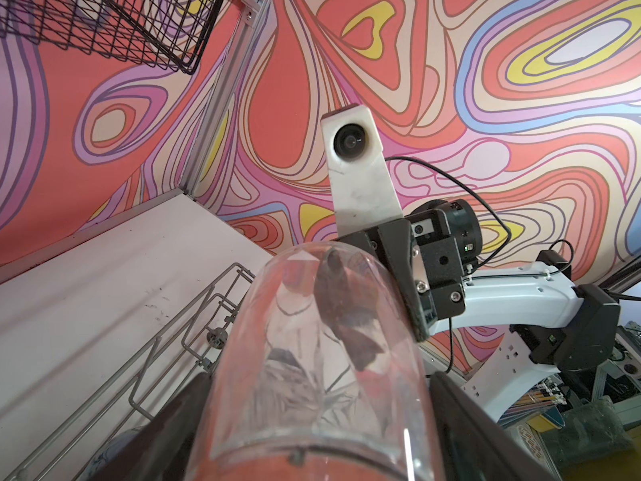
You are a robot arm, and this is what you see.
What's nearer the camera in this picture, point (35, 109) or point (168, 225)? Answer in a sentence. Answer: Between point (35, 109) and point (168, 225), the lens is nearest to point (35, 109).
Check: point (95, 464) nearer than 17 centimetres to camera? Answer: no
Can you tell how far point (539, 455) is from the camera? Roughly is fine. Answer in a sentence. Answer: From the look of it, point (539, 455) is 76 centimetres from the camera.
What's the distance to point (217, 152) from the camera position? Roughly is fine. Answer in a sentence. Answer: The distance between the lens and point (217, 152) is 72 centimetres.
